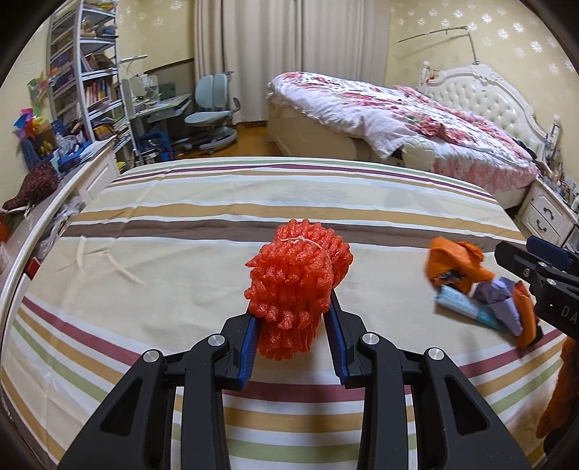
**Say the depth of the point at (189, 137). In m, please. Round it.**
2.2

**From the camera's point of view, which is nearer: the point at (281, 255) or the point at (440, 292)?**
point at (281, 255)

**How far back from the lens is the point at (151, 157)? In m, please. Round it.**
1.2

